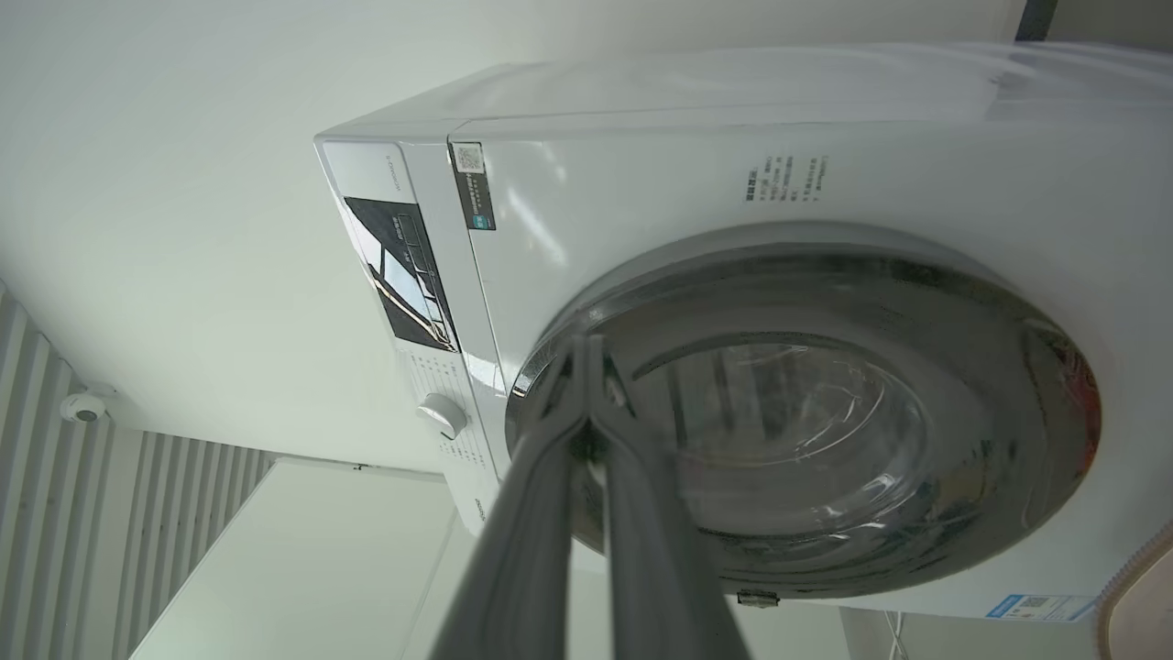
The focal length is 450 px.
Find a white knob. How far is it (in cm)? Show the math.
Position in the image: (442, 414)
Edge pixels: (425, 398), (462, 430)
Size in the image = √((462 - 425)² + (430 - 398)²) = 49 px
Actual size ≈ 5.5 cm
Distance = focal length × actual size / size in the image = 450 × 5.5 / 49 = 50.5 cm
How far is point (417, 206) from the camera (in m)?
0.364
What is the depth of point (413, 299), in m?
0.425
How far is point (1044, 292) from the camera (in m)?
0.304
